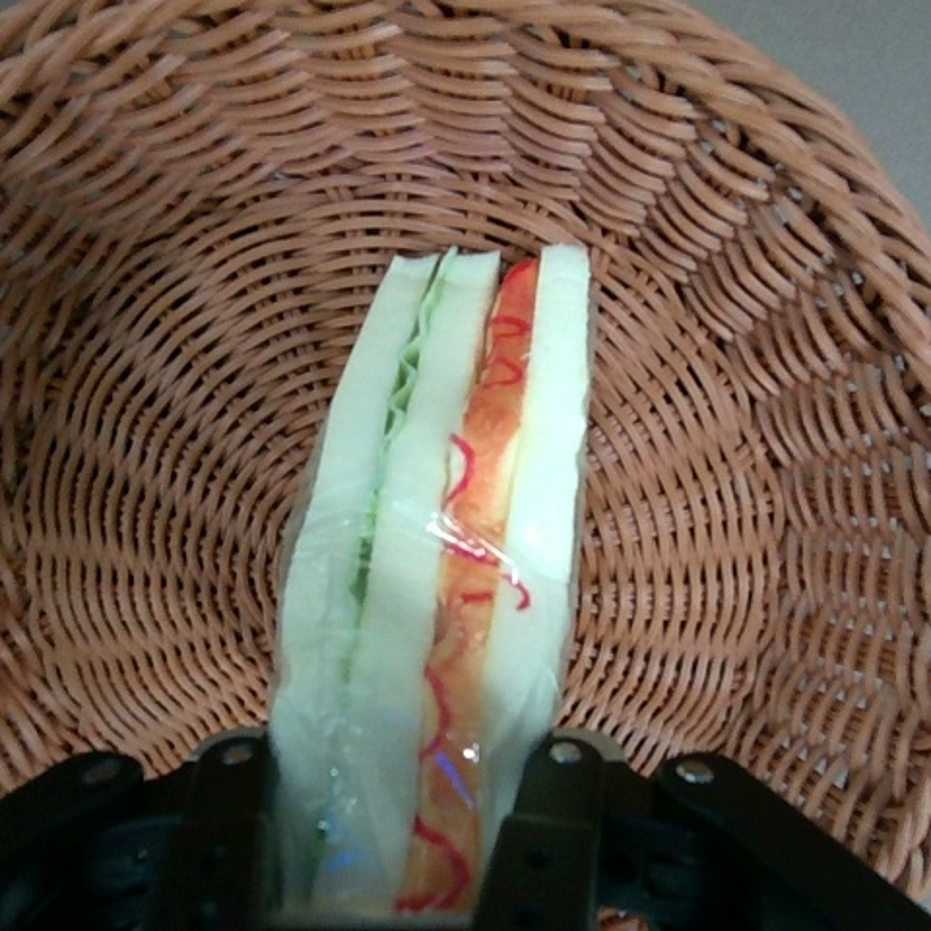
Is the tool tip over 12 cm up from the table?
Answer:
No
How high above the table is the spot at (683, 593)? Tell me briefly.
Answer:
It's 1.6 cm up.
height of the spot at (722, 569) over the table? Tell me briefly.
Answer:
Its height is 1.6 cm.
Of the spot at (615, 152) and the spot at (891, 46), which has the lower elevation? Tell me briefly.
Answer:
The spot at (891, 46) is lower.
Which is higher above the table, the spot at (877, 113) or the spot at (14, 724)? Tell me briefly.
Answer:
It's the spot at (14, 724).
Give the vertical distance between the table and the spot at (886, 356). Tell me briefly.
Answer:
Its height is 5.1 cm.
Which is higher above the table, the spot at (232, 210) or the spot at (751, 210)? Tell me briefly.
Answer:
It's the spot at (751, 210).
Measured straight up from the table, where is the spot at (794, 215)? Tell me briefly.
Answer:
It's 5.2 cm up.
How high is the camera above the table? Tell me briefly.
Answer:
The camera is at 21.7 cm.
